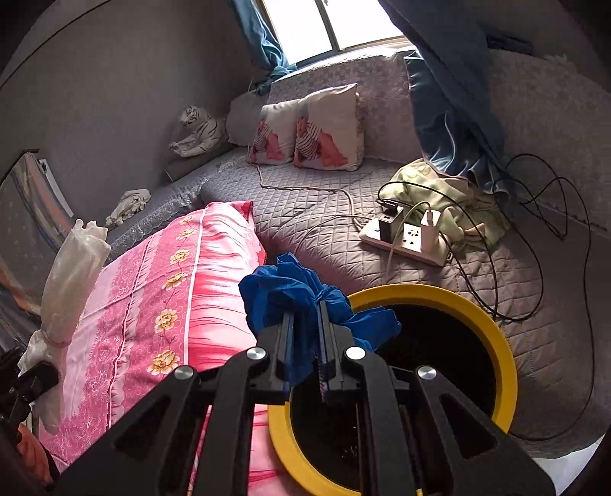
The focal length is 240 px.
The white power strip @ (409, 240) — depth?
44.8 centimeters
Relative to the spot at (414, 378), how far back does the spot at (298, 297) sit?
4.5 centimeters
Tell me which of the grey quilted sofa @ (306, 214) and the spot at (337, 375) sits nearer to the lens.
the spot at (337, 375)
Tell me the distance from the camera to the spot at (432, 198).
46.6 centimeters
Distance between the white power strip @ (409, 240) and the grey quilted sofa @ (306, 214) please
33.6 centimeters
